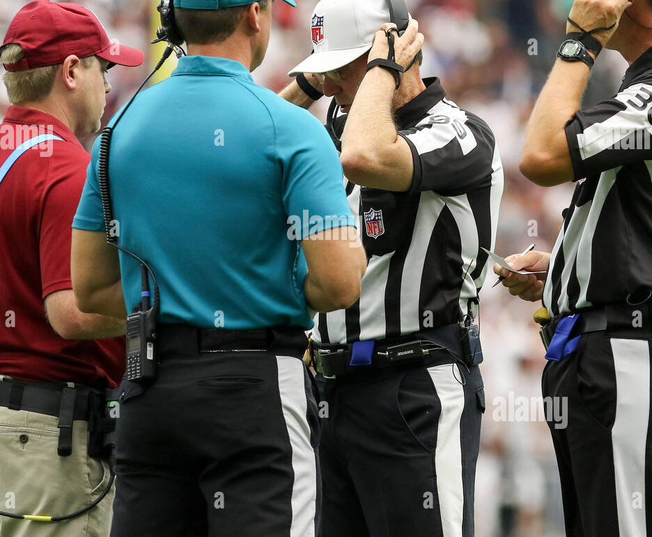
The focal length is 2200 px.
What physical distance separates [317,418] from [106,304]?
0.64 meters

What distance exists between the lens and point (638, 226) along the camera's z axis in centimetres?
547

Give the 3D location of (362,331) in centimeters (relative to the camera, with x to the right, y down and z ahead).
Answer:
(10, 17, 609)

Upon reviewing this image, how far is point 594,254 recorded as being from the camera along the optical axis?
5.51 m

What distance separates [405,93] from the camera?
6.48 metres

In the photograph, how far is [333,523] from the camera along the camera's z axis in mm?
6288

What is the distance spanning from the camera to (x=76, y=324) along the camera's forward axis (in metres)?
5.50

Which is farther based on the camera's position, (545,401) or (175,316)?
(545,401)

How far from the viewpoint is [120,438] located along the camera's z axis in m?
4.74

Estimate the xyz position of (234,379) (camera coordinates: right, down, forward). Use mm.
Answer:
(-191, 232, 4587)

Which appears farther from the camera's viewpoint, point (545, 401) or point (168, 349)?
point (545, 401)

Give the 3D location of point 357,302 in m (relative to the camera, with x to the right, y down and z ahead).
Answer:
(0.09, 0.09, 6.17)

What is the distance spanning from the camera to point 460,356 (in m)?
6.10

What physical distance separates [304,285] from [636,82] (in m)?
1.28

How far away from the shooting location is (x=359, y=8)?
641 cm

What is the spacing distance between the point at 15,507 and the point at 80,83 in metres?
1.33

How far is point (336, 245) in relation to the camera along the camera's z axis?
4629 mm

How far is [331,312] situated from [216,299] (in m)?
1.58

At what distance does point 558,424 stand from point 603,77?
30.1ft

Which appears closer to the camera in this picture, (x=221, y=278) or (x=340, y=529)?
(x=221, y=278)

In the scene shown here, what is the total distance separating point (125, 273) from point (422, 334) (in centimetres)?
136
